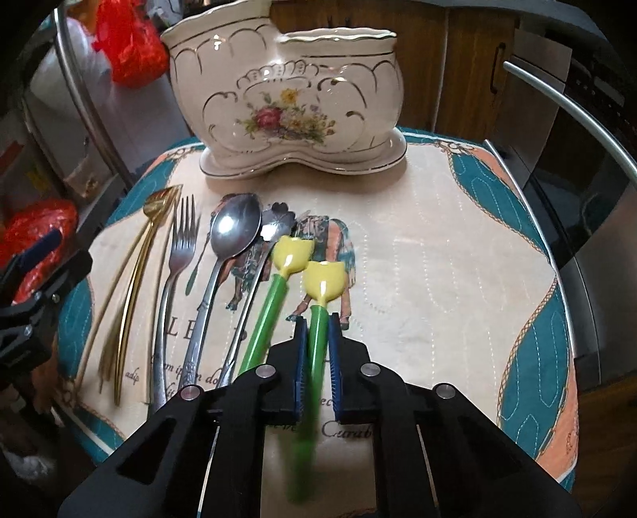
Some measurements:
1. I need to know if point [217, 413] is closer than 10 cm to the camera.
yes
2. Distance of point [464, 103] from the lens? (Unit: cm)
55.3
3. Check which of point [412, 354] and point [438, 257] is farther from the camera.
point [438, 257]
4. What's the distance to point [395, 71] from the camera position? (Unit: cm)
11.8
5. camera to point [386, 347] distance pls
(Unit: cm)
11.9
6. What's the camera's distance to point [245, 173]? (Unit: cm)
18.1
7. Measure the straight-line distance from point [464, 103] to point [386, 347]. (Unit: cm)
82.4
